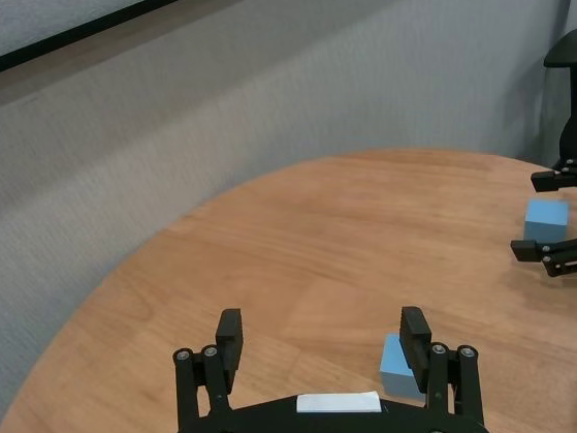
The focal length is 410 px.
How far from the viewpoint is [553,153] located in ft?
4.40

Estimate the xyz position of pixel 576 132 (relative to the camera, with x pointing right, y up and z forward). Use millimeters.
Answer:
(696, 202, 953)

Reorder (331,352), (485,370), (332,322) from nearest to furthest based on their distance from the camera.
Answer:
(485,370) < (331,352) < (332,322)

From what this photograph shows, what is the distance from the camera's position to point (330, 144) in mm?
685

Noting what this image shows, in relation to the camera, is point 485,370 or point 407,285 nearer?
point 485,370

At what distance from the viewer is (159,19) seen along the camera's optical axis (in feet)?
1.46

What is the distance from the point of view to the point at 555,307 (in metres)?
0.30

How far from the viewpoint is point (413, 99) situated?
0.79 metres

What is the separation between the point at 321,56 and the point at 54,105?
1.227 ft

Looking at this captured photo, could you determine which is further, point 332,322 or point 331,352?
point 332,322

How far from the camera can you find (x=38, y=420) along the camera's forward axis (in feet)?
1.16

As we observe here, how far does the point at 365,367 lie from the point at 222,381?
0.645ft

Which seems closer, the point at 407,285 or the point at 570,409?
the point at 570,409

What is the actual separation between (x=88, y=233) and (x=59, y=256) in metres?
0.04

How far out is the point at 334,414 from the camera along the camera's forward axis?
0.10 meters

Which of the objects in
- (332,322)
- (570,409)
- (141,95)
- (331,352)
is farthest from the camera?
(141,95)

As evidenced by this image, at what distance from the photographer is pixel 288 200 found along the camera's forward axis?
503 mm

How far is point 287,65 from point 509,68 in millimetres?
730

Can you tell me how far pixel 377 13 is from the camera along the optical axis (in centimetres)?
65.4

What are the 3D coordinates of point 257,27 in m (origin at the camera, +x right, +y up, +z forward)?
(-0.041, 0.248, 0.526)

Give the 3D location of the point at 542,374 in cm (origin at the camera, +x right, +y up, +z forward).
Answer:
(16.9, -10.5, 26.5)

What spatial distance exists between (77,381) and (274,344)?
7.39 inches

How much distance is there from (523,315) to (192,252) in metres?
0.34
